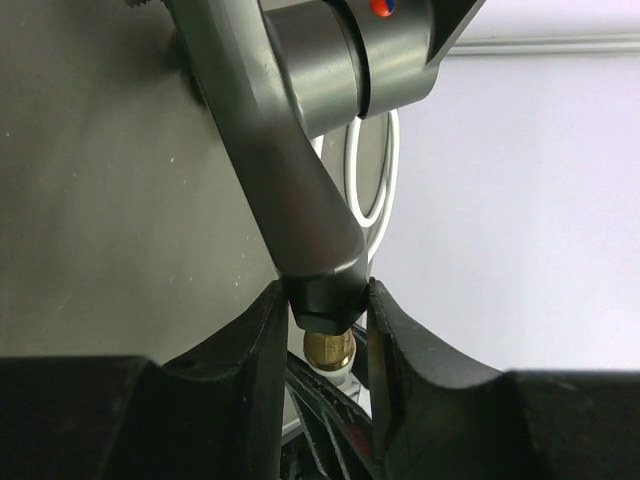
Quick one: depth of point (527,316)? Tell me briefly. Point (527,316) is at a depth of 68.5cm.
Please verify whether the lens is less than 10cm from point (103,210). no
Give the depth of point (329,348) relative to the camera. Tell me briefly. The distance from the camera to point (329,348) is 15.5cm.
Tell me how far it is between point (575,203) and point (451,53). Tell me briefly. Point (575,203) and point (451,53) are 40.3cm apart.
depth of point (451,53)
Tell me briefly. Measured from the camera, point (451,53) is 83.2cm away.
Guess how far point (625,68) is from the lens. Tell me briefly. Point (625,68) sits 72.6cm from the camera.
